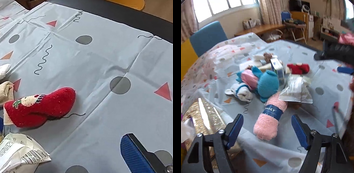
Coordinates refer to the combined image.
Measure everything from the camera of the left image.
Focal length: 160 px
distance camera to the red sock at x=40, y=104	205 mm.
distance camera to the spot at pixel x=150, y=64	242 mm.
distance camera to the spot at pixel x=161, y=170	72 mm.
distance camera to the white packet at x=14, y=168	158 mm.
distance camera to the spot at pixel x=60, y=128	218 mm.
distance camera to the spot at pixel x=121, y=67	251 mm.
